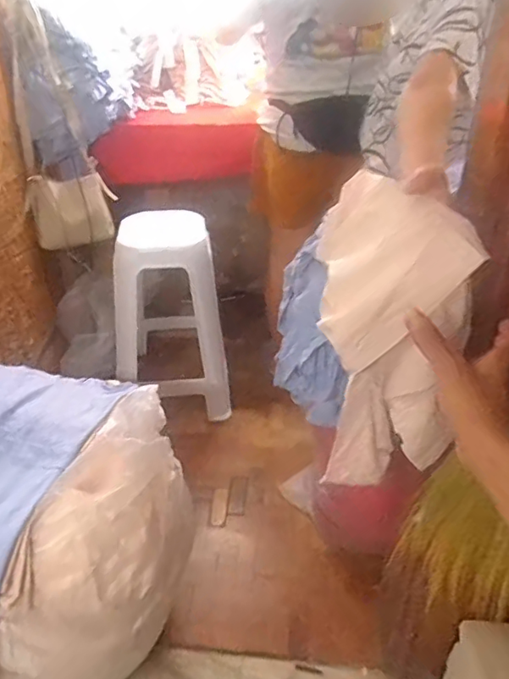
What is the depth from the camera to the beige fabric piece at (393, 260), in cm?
63.8
